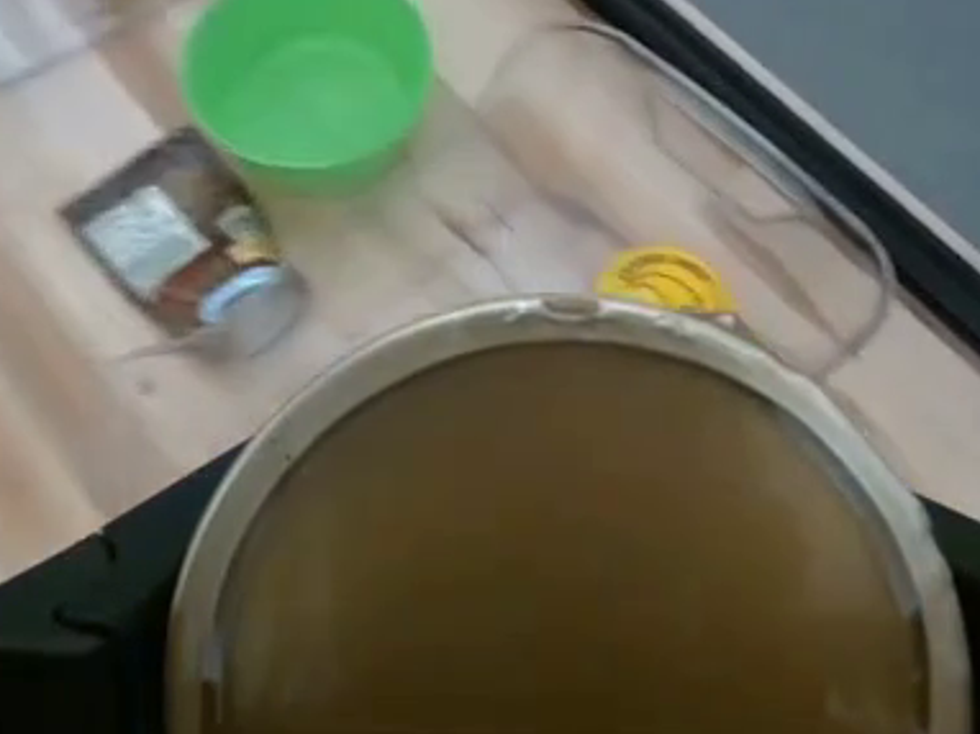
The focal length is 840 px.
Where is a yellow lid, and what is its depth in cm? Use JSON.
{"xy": [663, 275], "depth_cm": 28.4}
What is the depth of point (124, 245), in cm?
40.4
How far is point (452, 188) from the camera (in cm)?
42.3
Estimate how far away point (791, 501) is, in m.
0.060
